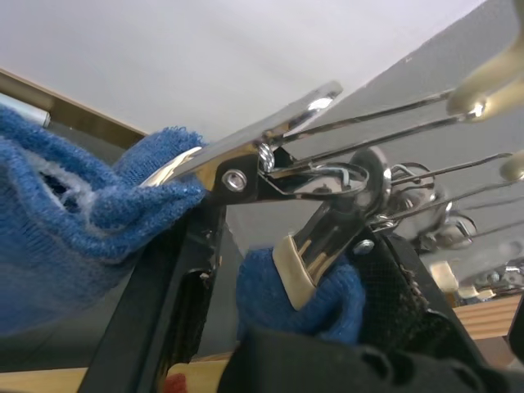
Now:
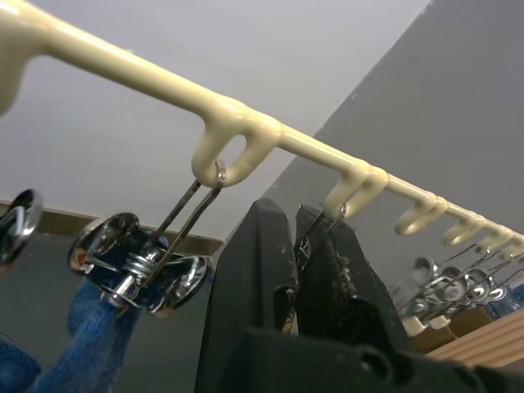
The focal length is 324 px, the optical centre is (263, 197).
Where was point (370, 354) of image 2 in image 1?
on the gripper
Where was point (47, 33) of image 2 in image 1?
out of view
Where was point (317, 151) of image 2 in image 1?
moved
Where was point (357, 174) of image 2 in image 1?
moved
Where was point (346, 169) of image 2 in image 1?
moved
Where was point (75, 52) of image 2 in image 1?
out of view
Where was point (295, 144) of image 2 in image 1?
moved
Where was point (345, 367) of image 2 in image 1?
on the gripper
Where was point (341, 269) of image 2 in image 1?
on the gripper
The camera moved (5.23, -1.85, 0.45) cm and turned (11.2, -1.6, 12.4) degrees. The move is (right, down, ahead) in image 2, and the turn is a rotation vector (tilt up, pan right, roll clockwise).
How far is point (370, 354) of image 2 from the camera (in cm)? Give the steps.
In image 1: it moves with the camera, so can't triangulate
Depth ≈ 4.9 cm
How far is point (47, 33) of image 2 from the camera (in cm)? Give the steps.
In image 1: out of view, so can't triangulate
Depth ≈ 5.9 cm
